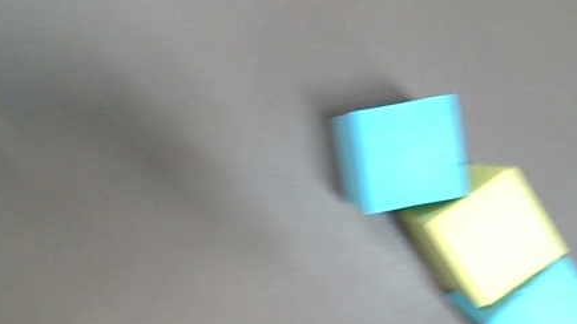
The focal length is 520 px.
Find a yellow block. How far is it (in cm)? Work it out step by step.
Position in the image: (485, 242)
Edges: (462, 199), (518, 285)
Size in the image = sqrt((518 - 462)^2 + (285 - 199)^2) = 103 px
Real size ≈ 6.4 cm
Distance = focal length * real size / size in the image = 520 * 6.4 / 103 = 32.3 cm
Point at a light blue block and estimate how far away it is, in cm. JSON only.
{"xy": [548, 323], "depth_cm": 31.6}
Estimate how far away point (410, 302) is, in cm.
36.6
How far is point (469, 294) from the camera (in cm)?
31.0
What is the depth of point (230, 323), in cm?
35.7
